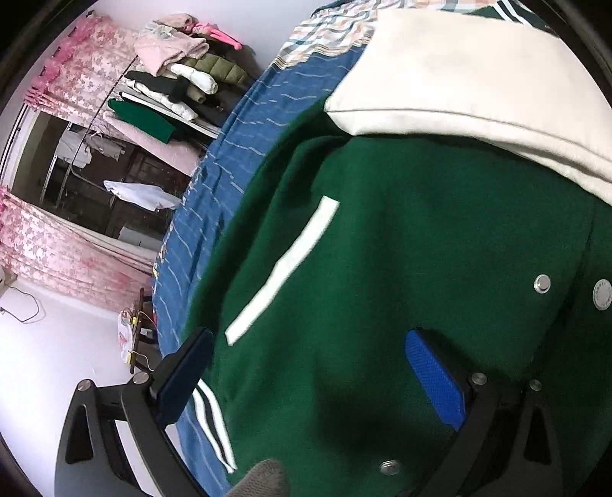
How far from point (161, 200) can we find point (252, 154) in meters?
1.423

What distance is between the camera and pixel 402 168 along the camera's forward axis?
0.438 ft

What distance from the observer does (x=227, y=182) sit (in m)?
0.388

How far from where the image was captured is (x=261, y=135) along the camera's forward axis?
0.360m

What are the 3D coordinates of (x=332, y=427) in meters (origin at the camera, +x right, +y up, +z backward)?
(0.013, -0.092, -0.103)

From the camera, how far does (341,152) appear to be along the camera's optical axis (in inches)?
7.35

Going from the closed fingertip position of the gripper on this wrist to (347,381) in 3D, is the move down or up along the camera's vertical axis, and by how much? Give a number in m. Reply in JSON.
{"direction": "down", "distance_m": 0.031}

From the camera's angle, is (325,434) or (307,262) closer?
(325,434)

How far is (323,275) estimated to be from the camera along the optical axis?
15.1 centimetres

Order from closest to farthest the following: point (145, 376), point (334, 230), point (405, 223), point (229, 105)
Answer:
1. point (145, 376)
2. point (405, 223)
3. point (334, 230)
4. point (229, 105)

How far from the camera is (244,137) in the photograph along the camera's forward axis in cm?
42.7

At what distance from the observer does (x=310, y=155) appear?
200 mm

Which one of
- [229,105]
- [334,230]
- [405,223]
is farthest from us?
[229,105]

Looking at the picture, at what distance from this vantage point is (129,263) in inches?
60.73

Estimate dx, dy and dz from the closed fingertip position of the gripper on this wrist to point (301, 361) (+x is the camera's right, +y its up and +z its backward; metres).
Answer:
(-0.004, -0.029, -0.006)

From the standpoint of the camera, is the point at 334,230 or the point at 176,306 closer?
the point at 334,230

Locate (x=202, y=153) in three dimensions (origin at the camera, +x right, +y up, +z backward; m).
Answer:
(-0.690, 0.681, -1.306)

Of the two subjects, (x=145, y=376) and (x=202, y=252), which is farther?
(x=202, y=252)

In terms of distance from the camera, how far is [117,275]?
1502 millimetres

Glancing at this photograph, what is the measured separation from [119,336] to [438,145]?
7.238 ft

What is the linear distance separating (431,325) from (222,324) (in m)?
0.187

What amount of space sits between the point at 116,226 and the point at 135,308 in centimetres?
118.1

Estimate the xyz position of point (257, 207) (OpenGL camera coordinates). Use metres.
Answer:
(-0.049, 0.049, -0.219)

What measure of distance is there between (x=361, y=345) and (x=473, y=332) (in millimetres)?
58

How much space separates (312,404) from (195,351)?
0.074 m

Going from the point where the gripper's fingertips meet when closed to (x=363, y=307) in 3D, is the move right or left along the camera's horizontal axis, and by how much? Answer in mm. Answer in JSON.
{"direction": "right", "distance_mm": 30}

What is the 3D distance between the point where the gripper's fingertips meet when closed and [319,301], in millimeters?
18
